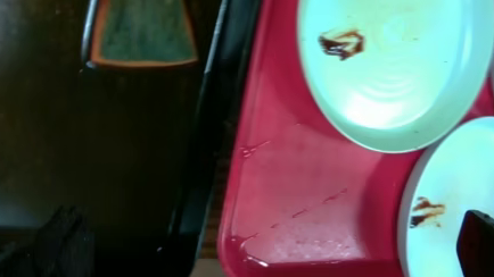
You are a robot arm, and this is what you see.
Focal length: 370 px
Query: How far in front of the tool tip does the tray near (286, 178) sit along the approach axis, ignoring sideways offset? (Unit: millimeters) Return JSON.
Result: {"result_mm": 139}
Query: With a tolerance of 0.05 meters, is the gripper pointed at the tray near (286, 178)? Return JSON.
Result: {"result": false}
